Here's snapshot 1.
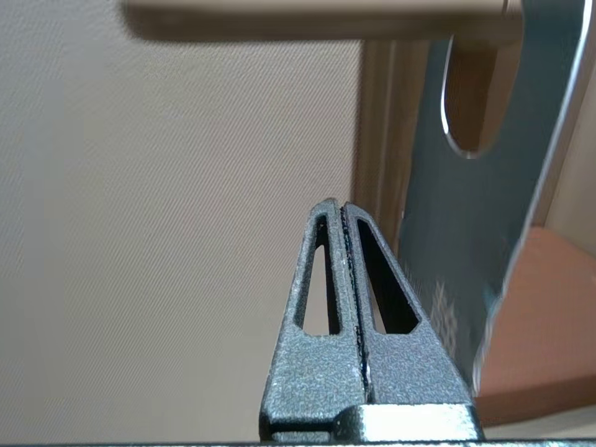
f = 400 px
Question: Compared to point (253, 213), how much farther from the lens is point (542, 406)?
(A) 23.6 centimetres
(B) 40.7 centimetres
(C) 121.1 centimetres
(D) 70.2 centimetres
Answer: B

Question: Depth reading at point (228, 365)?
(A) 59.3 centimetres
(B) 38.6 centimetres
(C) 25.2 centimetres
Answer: C

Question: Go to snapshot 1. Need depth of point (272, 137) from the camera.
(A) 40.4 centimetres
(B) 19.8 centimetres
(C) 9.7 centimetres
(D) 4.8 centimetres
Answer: B

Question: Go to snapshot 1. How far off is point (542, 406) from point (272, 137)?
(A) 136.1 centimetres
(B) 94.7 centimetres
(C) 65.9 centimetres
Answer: C

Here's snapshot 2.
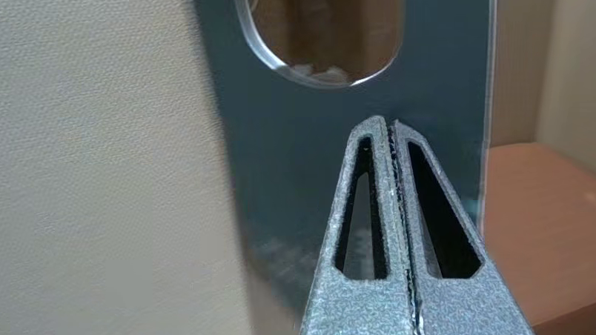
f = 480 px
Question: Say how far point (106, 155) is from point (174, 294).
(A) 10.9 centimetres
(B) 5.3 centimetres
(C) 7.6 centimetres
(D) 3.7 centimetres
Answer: C

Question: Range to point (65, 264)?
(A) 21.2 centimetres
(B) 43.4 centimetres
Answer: A

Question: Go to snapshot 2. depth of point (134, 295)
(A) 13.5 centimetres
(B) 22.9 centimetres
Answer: B

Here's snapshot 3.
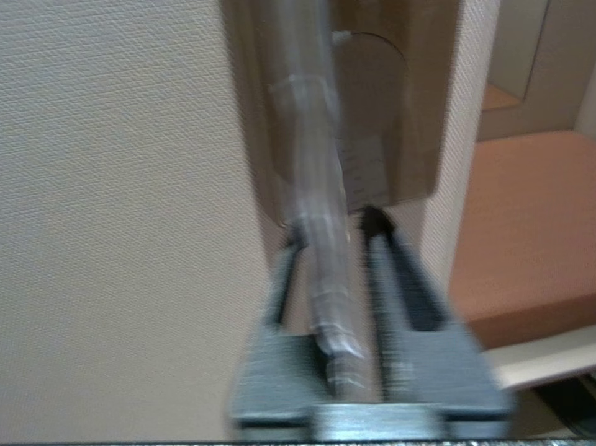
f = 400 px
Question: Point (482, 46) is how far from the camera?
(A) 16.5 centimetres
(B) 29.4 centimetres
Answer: A

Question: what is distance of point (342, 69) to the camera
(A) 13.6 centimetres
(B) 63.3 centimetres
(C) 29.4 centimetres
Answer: A

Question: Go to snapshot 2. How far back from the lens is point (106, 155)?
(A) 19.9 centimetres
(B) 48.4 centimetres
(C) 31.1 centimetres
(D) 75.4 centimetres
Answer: A

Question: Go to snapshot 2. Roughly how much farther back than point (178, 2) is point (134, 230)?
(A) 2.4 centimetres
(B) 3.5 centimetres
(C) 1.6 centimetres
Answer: B

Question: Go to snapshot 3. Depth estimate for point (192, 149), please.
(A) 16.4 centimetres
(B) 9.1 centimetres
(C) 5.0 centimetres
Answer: A

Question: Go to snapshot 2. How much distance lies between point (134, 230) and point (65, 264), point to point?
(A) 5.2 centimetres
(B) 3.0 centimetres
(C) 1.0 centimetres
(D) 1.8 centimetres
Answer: B

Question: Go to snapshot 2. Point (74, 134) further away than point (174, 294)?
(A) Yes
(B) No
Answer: B

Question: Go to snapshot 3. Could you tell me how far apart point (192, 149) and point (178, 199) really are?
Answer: 2.4 centimetres

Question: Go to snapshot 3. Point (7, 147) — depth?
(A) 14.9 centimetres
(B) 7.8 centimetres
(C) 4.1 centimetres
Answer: A

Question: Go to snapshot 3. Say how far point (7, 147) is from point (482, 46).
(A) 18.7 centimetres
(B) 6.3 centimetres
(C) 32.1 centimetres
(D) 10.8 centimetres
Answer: A

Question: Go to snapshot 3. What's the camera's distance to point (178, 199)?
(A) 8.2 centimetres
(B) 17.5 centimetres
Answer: B

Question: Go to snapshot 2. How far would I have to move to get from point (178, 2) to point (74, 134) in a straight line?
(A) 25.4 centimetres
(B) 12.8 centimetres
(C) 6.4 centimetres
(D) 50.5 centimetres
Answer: C

